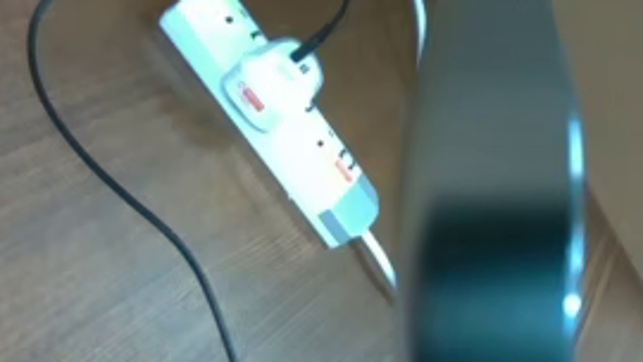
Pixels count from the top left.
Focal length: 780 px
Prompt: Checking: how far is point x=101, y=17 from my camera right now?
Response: 541 millimeters

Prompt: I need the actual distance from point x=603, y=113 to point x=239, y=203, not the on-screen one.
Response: 501 millimeters

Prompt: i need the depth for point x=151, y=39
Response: 560 millimeters

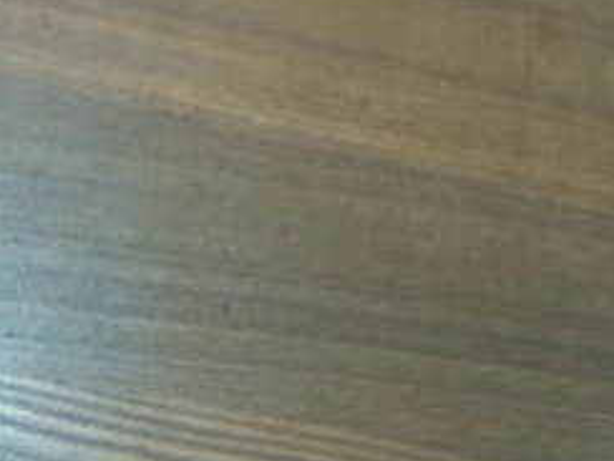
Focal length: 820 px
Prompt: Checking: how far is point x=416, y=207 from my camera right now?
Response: 348 millimeters

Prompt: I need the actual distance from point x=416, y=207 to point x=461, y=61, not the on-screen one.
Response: 84 millimeters

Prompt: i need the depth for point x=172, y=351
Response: 313 millimeters

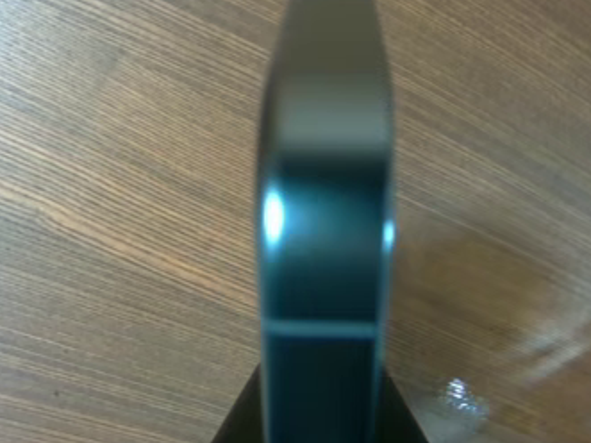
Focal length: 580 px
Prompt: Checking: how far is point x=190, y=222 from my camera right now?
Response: 329 millimeters

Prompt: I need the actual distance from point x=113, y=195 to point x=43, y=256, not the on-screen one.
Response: 48 millimeters

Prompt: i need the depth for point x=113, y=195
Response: 316 millimeters

